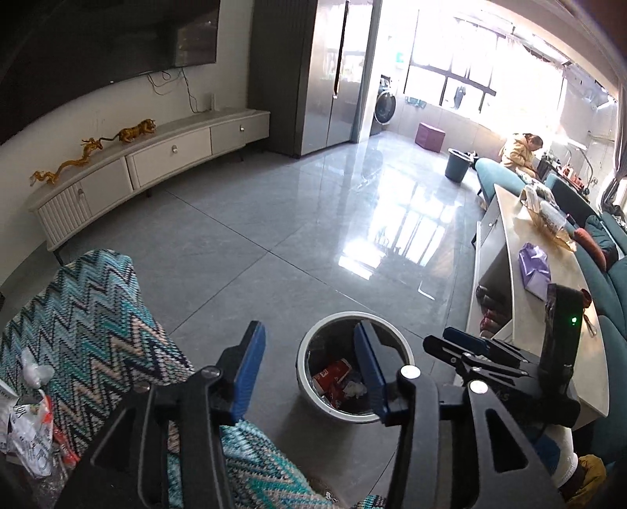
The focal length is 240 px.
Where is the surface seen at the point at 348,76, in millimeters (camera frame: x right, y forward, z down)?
(345, 1670, -1702)

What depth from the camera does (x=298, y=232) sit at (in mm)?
1159

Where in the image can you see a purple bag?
(533, 266)

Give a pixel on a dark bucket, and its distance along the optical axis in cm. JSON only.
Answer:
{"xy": [457, 164], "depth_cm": 194.8}

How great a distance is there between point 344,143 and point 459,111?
85.60 inches

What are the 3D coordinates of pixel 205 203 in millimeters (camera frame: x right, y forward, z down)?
(-607, 1270, -353)

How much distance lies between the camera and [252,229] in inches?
44.69

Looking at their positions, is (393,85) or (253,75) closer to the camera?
(253,75)

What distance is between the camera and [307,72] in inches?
51.68

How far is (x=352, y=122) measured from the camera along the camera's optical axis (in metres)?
2.194

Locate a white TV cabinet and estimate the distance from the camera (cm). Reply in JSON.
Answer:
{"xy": [157, 160], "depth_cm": 112.3}

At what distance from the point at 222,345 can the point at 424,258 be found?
39.77 inches

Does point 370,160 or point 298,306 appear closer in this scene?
point 298,306

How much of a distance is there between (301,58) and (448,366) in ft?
6.553

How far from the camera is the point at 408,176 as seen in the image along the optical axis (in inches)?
75.40

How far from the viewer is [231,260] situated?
3.201 feet

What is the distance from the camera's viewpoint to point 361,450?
510mm

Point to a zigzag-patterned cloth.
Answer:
[94, 325]

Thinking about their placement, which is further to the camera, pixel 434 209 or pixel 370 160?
pixel 370 160

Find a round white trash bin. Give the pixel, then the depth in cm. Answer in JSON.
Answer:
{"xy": [310, 349], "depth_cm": 48.0}

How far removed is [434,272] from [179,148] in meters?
1.620

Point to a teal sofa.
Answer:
(611, 282)

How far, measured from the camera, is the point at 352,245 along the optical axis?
3.717 ft
